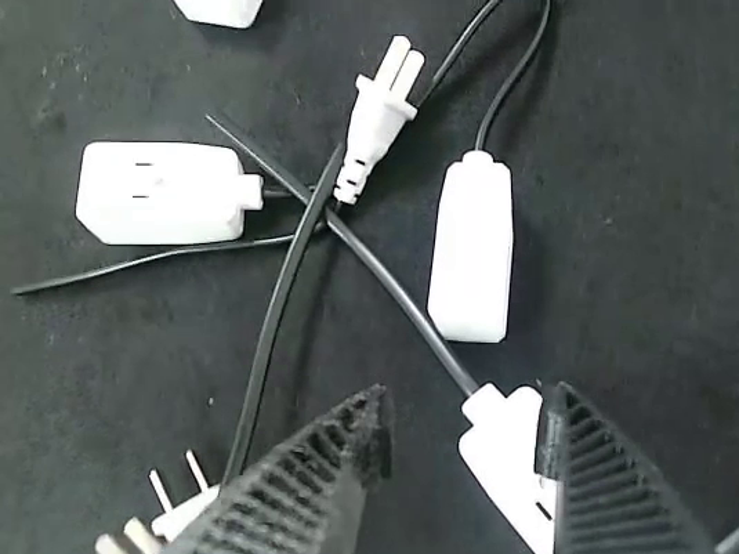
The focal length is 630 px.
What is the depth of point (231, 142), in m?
0.227
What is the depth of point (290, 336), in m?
0.208
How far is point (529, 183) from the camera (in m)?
0.203
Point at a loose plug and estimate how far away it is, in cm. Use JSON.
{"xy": [375, 116], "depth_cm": 20.3}
